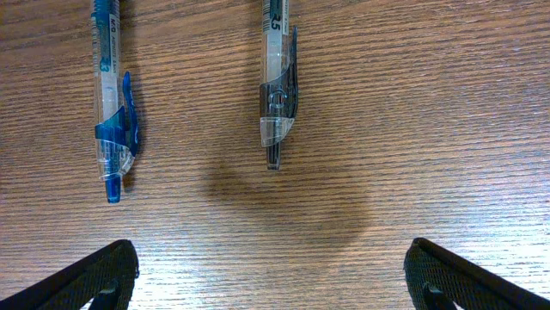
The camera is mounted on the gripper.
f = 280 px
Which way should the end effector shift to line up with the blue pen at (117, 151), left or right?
Pretty sure it's left.
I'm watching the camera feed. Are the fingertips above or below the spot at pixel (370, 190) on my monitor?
In the image, the fingertips are below the spot at pixel (370, 190).
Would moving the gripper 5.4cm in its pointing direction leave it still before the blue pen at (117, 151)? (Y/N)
N
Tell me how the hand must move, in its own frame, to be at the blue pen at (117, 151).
You'd move 6.5cm to the left, 2.3cm up and 3.4cm forward.
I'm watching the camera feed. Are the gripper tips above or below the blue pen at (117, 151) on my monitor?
The gripper tips appear below the blue pen at (117, 151) in the shot.
